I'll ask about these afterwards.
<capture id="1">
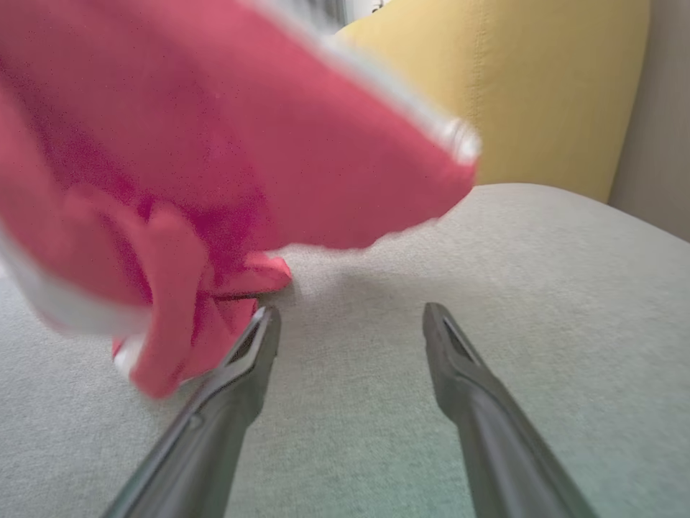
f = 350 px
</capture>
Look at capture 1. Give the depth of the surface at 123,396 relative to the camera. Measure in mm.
214
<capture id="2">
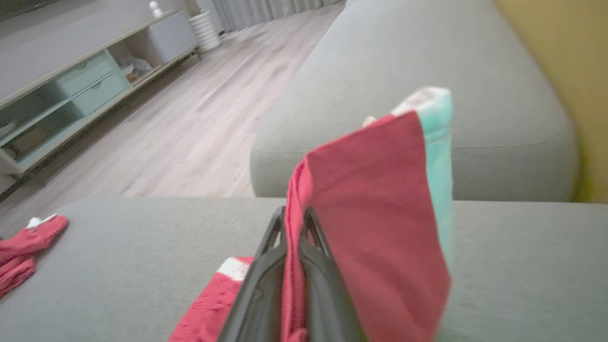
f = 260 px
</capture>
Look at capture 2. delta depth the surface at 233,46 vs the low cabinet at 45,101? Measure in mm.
1137
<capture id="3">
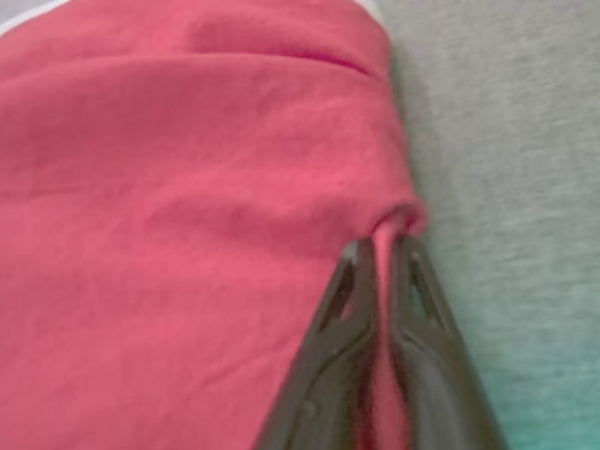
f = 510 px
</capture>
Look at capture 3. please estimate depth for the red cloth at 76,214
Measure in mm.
128
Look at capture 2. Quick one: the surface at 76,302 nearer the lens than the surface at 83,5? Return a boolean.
True
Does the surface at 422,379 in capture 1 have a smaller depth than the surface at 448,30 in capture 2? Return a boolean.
True
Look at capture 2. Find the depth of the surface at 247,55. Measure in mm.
2482
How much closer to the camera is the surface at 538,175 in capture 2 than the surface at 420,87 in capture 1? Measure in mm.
355
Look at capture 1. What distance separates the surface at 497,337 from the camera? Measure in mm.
226
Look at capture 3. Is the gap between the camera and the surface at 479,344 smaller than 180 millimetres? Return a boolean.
True
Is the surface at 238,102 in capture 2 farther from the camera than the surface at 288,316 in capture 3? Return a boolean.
True
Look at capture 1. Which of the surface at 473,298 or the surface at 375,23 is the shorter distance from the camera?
surface at 473,298
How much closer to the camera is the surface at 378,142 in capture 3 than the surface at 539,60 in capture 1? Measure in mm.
422
